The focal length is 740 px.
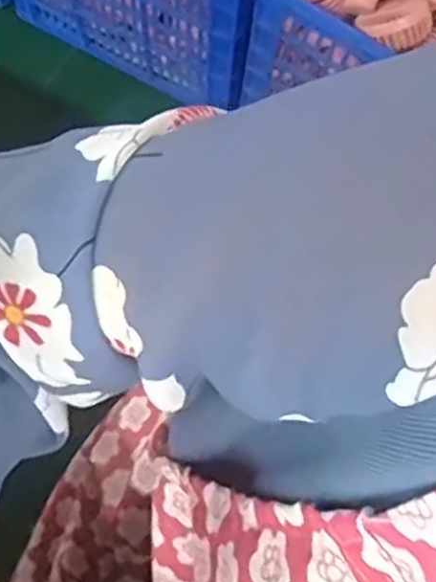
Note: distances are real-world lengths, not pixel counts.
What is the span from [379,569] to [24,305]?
115 mm

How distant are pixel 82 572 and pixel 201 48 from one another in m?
0.77

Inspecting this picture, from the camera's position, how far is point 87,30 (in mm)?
1190

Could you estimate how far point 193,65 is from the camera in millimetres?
1118

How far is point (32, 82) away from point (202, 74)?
351 millimetres

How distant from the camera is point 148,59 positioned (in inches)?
46.29

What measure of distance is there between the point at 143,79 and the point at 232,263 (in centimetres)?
111.9

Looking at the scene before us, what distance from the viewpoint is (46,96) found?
4.222 ft

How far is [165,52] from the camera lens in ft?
3.68

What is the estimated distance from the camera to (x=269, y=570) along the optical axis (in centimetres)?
24.9

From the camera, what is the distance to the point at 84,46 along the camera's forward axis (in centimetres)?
124.0

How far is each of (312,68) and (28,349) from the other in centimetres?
83.3

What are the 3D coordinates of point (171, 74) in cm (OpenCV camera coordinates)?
(-7.7, -36.2, 118.3)

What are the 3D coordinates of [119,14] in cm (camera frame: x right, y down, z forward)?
(-15.4, -43.0, 108.8)

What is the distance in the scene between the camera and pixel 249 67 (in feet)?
3.44

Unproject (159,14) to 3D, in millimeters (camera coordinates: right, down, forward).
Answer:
(-86, -404, 1024)

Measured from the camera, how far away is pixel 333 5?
860 mm
